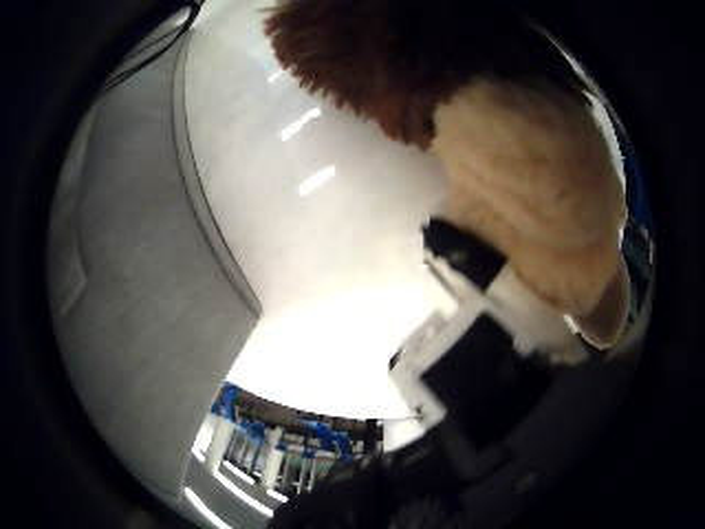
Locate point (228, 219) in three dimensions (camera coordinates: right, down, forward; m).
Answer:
(-0.071, -0.024, 0.082)

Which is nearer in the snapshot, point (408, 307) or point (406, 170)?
point (406, 170)

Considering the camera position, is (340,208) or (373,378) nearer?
(340,208)

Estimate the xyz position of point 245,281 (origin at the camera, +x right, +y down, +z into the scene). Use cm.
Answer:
(-7.0, 1.3, 10.1)

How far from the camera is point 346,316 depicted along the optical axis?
105 mm

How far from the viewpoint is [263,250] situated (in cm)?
8.9

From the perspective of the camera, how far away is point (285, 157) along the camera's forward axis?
2.58 inches

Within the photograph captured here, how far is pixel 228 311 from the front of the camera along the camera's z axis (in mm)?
84

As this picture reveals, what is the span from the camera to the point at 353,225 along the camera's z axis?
77mm

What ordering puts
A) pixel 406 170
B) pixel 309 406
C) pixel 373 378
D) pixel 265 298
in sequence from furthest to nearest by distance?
pixel 309 406
pixel 373 378
pixel 265 298
pixel 406 170

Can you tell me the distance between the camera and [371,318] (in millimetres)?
103

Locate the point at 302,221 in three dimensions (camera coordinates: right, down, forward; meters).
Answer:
(-0.023, -0.019, 0.079)

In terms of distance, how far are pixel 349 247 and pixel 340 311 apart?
4.4 centimetres

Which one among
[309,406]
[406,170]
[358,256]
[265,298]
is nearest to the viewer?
[406,170]

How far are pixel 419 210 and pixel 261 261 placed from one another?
0.297ft

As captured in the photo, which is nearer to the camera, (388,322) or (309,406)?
(388,322)

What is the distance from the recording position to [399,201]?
0.229ft

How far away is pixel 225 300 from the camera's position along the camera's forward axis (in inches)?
3.31

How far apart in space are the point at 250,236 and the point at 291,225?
29mm

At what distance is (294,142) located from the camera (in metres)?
0.062

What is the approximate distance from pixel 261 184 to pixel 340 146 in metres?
0.042

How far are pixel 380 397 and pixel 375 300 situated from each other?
0.538ft

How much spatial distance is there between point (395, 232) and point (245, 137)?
8.8 cm
